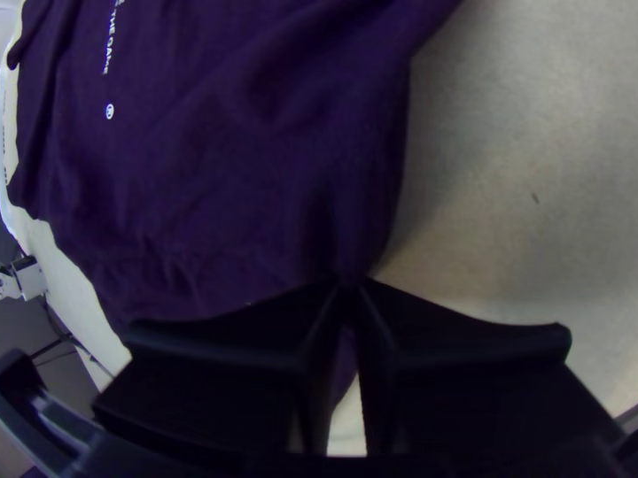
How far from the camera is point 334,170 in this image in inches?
3.89

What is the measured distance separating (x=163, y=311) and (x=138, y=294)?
0.025m

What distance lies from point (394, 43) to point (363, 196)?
0.051 metres

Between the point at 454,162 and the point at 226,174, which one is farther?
the point at 226,174

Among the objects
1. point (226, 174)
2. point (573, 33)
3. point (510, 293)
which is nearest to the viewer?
point (573, 33)

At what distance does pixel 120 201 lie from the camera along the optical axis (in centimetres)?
16.1

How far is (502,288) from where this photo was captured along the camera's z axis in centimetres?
9.4

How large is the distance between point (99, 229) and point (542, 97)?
261 millimetres

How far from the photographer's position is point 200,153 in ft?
0.399

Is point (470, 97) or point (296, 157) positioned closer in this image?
point (470, 97)

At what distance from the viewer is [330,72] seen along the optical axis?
3.55 inches

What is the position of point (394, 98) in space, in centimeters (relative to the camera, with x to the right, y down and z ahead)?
(2.3, -4.3, 8.4)

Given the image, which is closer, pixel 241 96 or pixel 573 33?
pixel 573 33

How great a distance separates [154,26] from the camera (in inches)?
4.32

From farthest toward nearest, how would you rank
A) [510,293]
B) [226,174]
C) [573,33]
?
[226,174], [510,293], [573,33]

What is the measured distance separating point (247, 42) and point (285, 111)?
32 millimetres

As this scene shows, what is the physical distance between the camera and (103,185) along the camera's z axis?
16.8 centimetres

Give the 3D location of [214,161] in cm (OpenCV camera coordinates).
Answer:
(-4.5, -3.2, 12.1)

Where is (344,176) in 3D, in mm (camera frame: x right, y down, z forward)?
(8, -20, 98)

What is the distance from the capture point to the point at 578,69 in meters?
0.058

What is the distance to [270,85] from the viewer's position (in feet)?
0.324

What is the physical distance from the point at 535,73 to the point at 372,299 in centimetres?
8.4
